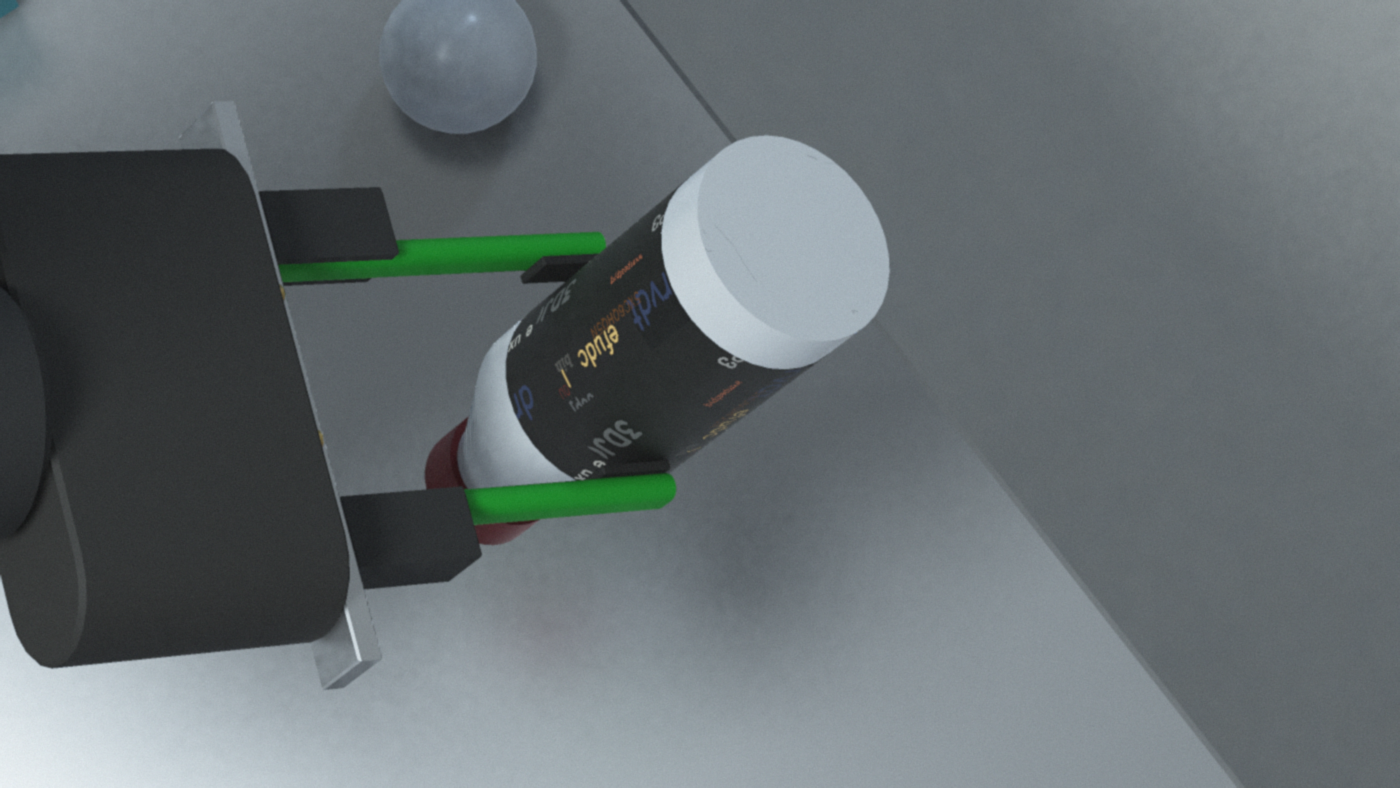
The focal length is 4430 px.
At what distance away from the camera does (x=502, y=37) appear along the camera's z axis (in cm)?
118.9

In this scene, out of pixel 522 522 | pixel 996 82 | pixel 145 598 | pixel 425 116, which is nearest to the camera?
pixel 145 598

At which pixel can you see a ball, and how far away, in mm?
(458,61), 1184 mm

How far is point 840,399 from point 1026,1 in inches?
27.35

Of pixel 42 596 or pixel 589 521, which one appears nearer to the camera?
pixel 42 596

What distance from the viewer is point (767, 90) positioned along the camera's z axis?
1.869m

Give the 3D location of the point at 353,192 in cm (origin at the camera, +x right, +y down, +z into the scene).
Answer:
(-7.7, -4.5, 98.1)

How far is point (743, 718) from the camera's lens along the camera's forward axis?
1192 millimetres

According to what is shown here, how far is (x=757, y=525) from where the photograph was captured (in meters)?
1.202

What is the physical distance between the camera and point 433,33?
1.185 metres

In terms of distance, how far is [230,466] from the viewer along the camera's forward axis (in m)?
0.923

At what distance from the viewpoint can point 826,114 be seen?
1867mm

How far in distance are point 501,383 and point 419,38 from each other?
20.0 cm

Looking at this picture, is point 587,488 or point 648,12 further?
point 648,12

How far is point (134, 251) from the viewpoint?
0.932 meters

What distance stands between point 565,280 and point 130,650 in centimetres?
15.9

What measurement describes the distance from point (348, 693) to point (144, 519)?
0.294 meters

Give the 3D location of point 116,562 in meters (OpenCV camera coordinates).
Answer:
(-0.119, 0.034, 0.900)
